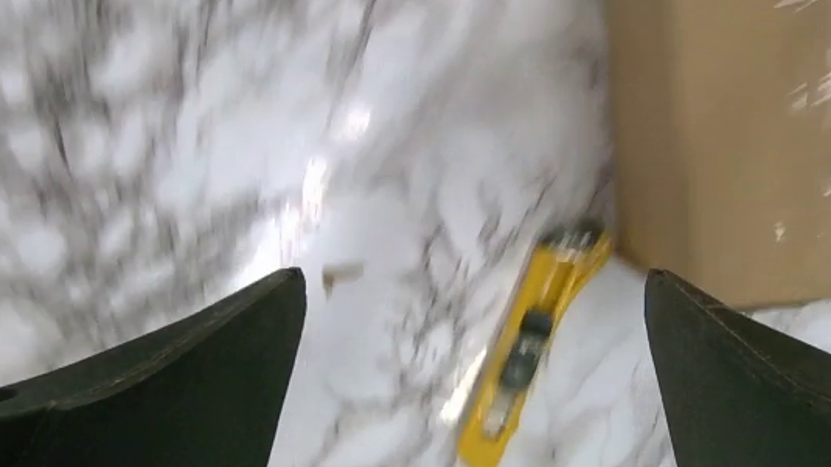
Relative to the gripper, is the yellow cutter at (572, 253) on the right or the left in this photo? right
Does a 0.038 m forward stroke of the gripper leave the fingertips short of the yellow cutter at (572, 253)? yes
